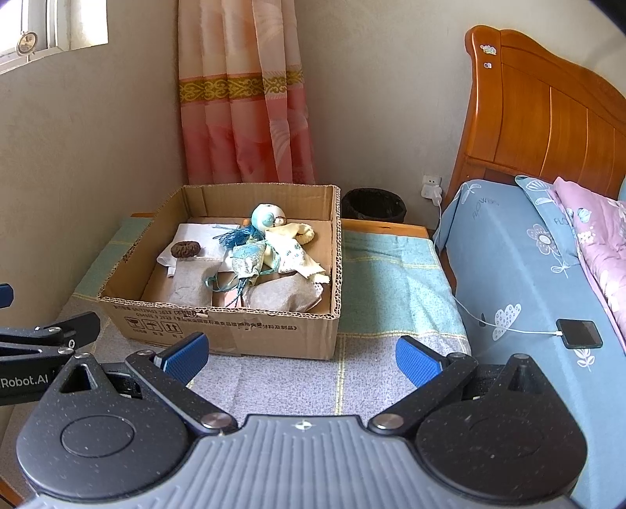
the blue-and-white round plush toy at (x=266, y=216) grasp width (cm)	4.8
further back: the black bin at (x=370, y=204) or the blue-and-white round plush toy at (x=266, y=216)	black bin
line length the cardboard box at (x=244, y=325) to the white cloth at (x=203, y=234) (cm)	21.0
